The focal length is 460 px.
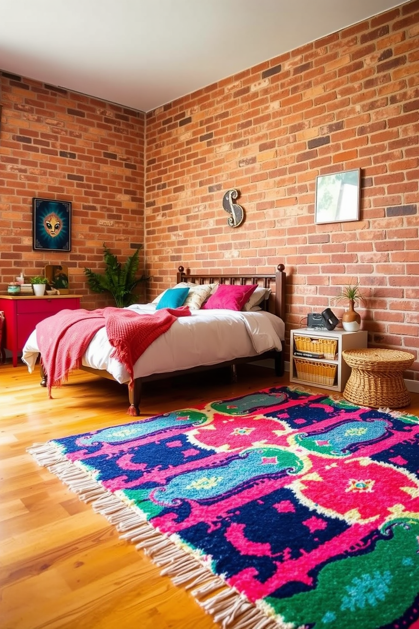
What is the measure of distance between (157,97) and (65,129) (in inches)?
46.1

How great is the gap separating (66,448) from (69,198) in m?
3.85

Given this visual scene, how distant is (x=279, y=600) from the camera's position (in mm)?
1254

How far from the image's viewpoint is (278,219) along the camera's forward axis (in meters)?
4.45

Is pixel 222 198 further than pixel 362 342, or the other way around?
pixel 222 198

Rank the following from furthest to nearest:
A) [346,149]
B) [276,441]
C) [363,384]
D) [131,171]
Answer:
[131,171] → [346,149] → [363,384] → [276,441]

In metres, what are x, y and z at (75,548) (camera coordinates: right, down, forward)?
(-0.45, 0.79, 1.54)

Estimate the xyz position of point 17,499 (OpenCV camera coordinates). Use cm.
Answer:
(-79, 76, 188)

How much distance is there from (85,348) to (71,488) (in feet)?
4.40

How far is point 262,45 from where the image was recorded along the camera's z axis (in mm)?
4203

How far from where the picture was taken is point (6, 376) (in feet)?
13.8

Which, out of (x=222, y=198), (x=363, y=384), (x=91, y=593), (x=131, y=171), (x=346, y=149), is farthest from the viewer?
(x=131, y=171)

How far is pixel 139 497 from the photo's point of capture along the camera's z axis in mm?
1858

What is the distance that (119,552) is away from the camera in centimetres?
152

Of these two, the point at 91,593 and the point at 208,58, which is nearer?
the point at 91,593

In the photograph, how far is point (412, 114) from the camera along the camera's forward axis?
11.3ft

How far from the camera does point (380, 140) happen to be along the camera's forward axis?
3.65 metres

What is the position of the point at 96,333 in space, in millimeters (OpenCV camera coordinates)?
(-783, 130, 3168)

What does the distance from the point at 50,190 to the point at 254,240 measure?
248cm

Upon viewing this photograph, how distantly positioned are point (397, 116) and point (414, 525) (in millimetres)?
3064

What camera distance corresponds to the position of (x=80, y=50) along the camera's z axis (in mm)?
4344

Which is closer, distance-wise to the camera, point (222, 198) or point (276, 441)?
point (276, 441)

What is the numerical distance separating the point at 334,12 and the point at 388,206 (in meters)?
1.60
